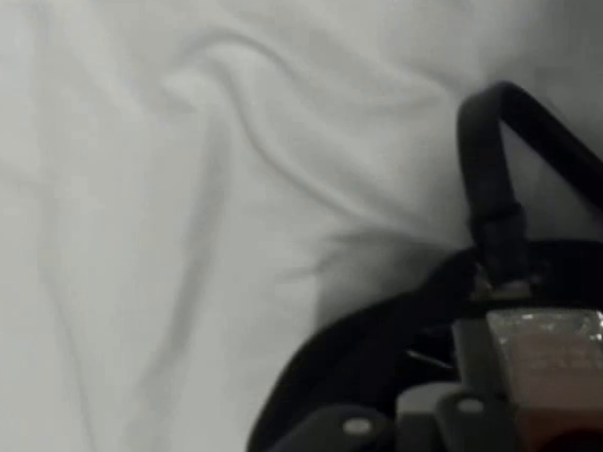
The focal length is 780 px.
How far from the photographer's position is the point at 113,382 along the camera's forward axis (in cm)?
41.0

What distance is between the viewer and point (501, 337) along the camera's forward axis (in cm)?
15.4

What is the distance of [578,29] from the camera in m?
0.293

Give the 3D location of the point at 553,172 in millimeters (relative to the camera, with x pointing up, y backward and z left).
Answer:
(23, -314, -105)

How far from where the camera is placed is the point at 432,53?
31.2 centimetres

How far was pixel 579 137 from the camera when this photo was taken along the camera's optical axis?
1.009 ft

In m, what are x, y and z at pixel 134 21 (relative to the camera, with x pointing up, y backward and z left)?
(0.084, -0.339, 0.067)

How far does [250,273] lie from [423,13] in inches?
5.58

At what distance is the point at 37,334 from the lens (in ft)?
1.352

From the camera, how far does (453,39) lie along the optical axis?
0.307 m

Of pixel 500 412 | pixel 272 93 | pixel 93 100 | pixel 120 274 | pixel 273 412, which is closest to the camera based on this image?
pixel 500 412

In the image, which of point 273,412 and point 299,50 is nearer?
point 273,412

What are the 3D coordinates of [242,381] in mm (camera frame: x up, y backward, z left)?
(-77, -392, 28)

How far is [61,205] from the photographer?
381mm

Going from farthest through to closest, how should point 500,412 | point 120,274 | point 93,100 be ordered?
1. point 120,274
2. point 93,100
3. point 500,412

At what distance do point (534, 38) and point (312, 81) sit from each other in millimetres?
91

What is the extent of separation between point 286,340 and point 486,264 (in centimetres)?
14.8

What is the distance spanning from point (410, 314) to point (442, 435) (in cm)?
13.4

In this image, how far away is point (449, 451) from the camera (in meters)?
0.110

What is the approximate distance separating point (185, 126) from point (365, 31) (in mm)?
90

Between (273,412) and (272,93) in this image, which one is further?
(272,93)

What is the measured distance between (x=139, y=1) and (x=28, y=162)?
0.095 meters
